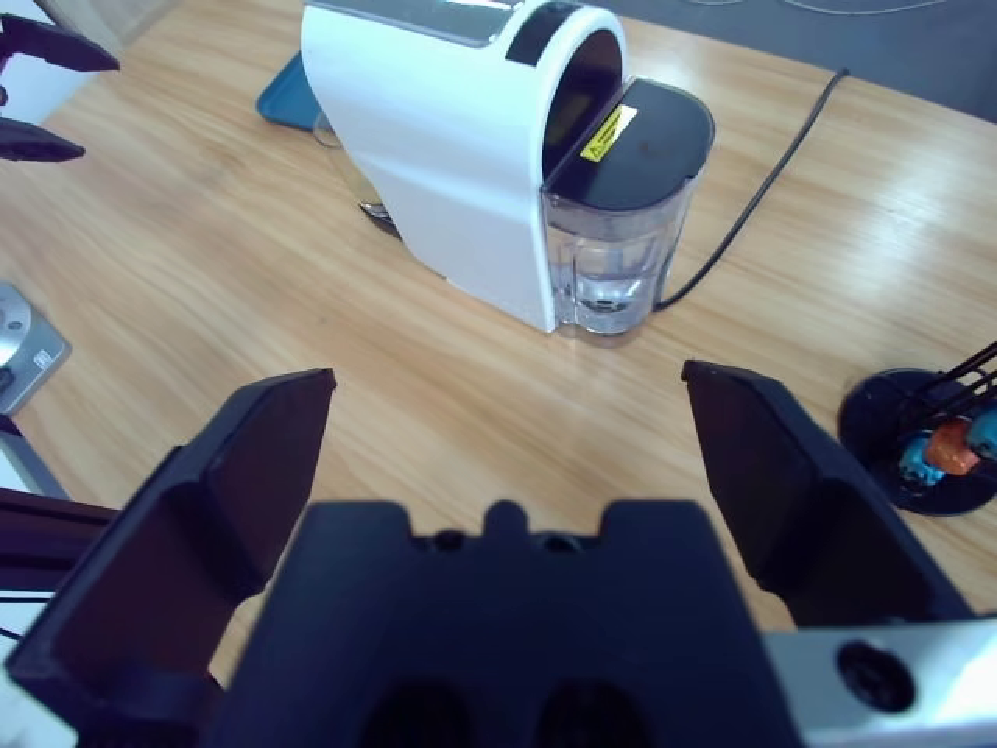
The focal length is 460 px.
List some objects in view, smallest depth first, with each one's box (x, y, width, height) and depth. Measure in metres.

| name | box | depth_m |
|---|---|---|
| silver metal device | [765, 619, 232, 129] | 0.043 |
| white coffee machine | [302, 0, 411, 333] | 0.254 |
| silver metal device | [0, 282, 70, 133] | 0.498 |
| blue tray | [257, 51, 64, 81] | 0.603 |

